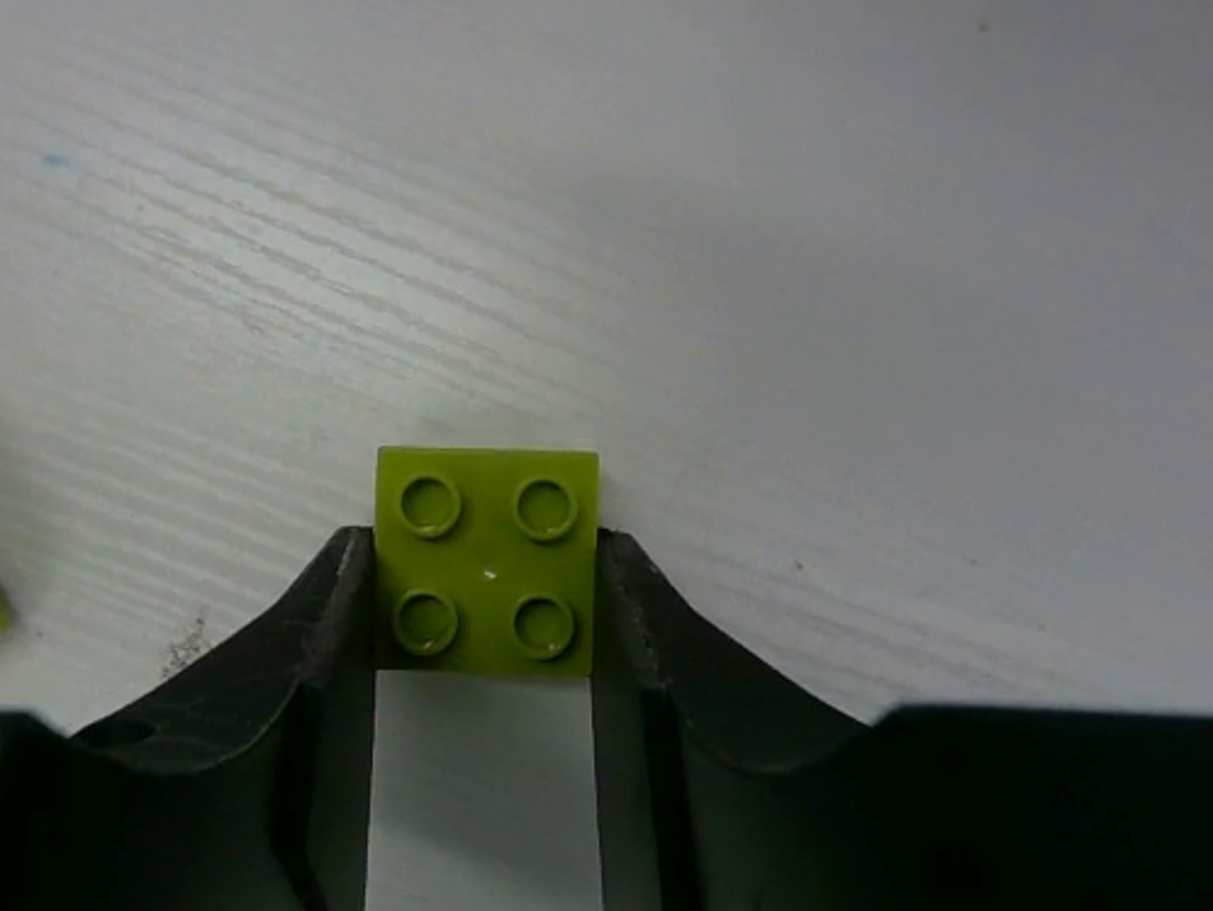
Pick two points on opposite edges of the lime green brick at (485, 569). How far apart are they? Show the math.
True size ≈ 3.1 cm
Opposite edges: (483, 671), (488, 451)
Size in pixels = √((488 − 483)² + (671 − 451)²) = 220 px
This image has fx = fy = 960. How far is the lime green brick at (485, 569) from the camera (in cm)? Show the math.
Distance = focal length × true size ÷ size in pixels = 960 × 3.1 ÷ 220 = 13.5 cm
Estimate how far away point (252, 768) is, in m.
0.067
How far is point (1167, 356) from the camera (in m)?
0.151
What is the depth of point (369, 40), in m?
0.159
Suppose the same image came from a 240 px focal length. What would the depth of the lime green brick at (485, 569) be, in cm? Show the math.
Distance = focal length × true size ÷ size in pixels = 240 × 3.1 ÷ 220 = 3.4 cm
